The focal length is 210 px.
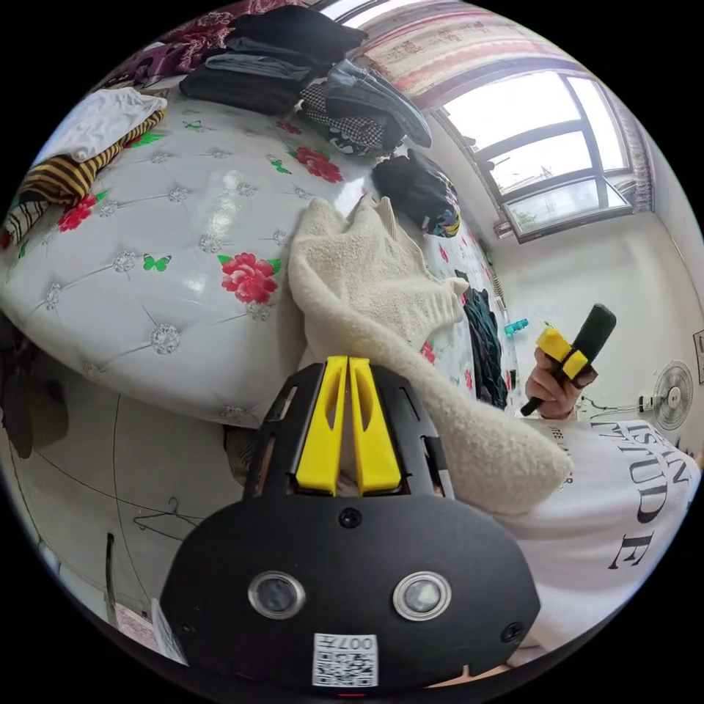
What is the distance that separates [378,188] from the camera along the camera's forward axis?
0.576 metres

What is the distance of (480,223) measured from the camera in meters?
1.743

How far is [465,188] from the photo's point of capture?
1.448 metres

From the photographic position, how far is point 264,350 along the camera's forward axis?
0.853ft

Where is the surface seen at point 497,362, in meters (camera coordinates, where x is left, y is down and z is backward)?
(-0.738, 0.025, -0.935)

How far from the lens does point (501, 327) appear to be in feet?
5.398

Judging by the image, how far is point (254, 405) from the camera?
24.3 cm

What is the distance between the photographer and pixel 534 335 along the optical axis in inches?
63.52

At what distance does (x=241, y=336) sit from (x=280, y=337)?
5.5cm

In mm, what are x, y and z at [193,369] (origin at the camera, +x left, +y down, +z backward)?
(189, 13, -196)

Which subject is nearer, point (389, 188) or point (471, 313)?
point (389, 188)

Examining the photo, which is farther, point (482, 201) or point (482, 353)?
point (482, 201)

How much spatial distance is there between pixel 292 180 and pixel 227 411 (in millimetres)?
470

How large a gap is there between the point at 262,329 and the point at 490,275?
2410 mm

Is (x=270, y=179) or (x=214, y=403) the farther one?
(x=270, y=179)

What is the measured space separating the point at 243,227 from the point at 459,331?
770mm

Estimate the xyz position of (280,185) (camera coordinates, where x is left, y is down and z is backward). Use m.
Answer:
(0.156, -0.353, -0.318)

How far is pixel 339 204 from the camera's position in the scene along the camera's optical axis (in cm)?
42.3

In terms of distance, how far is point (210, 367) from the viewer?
0.210m

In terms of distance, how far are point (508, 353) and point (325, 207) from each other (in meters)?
1.974

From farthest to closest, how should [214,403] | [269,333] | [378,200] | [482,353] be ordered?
[482,353]
[378,200]
[269,333]
[214,403]

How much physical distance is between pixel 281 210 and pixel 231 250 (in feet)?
0.465

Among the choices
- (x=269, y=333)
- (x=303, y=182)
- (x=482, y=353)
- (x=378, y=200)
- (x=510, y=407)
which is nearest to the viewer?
(x=269, y=333)
